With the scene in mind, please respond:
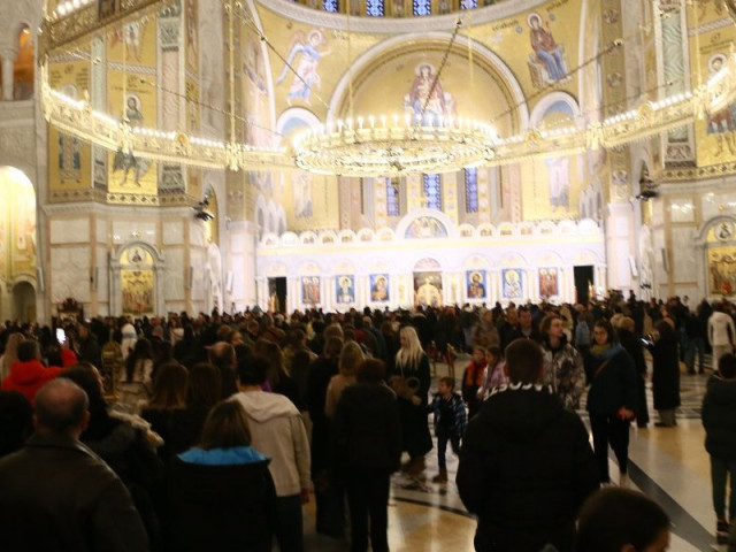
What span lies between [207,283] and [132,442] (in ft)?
68.6

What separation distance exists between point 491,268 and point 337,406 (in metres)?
26.0

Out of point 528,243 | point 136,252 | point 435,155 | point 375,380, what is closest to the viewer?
point 375,380

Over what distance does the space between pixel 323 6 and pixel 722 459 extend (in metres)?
35.2

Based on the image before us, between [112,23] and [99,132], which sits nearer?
[112,23]

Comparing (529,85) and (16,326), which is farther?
(529,85)

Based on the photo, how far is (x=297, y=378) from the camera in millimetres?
6558

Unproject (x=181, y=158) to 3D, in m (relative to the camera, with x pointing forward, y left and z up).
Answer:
(17.20, 4.13, 2.60)

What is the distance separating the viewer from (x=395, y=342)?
11340 millimetres

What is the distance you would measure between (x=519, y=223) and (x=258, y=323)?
1990 centimetres

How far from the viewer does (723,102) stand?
13.7 meters

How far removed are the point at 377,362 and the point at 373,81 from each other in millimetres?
36290

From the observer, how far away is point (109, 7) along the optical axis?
7948mm

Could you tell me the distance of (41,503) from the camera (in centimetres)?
265

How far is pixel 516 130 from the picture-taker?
3790 cm

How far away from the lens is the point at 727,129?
20.0 metres

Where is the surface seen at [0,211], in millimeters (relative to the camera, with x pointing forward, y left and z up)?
(24189, 11470, 2028)

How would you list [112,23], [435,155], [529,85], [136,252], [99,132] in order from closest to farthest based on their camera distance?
[112,23] → [99,132] → [435,155] → [136,252] → [529,85]

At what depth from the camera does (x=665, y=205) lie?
68.8 ft

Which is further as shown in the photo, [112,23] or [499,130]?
[499,130]

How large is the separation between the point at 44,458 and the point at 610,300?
19.9 m

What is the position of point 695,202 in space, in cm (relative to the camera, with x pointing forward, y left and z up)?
(2060, -851, 190)

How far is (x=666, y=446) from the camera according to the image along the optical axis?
347 inches
